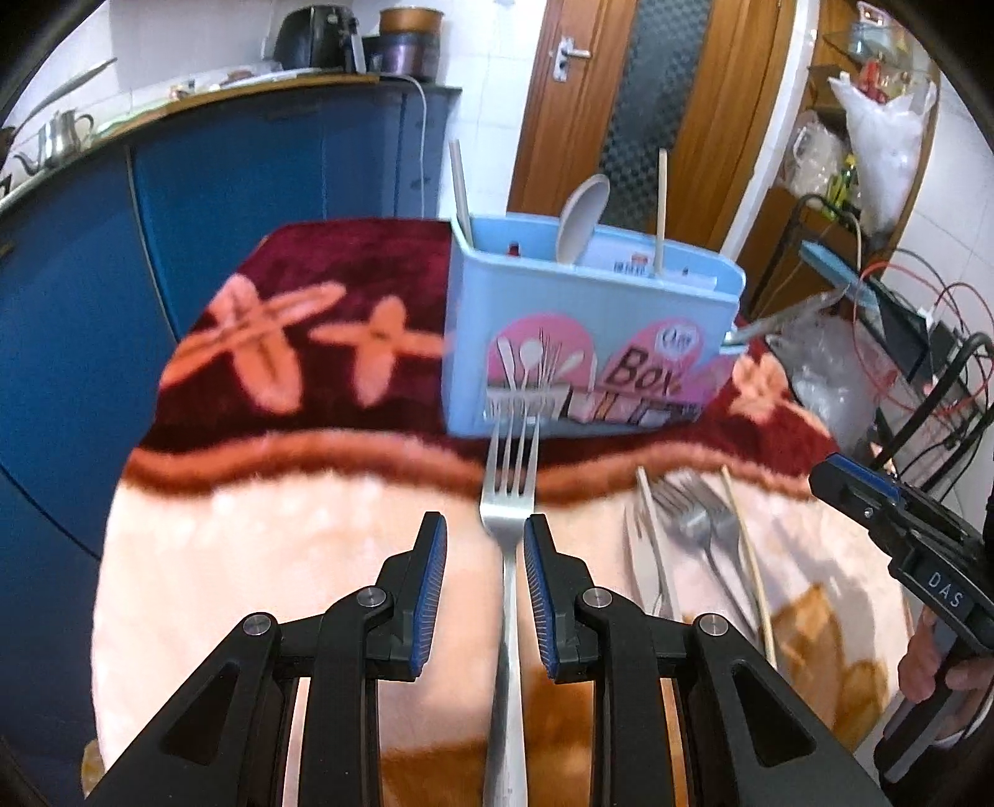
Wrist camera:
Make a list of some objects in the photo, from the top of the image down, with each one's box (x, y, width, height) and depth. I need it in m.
1. light blue plastic box: [442, 214, 303, 223], 0.141 m
2. patterned fleece blanket: [93, 220, 815, 586], 0.188 m
3. silver fork: [480, 406, 59, 401], 0.180 m
4. silver knife: [625, 467, 57, 154], 0.166 m
5. silver fork: [651, 475, 107, 163], 0.184 m

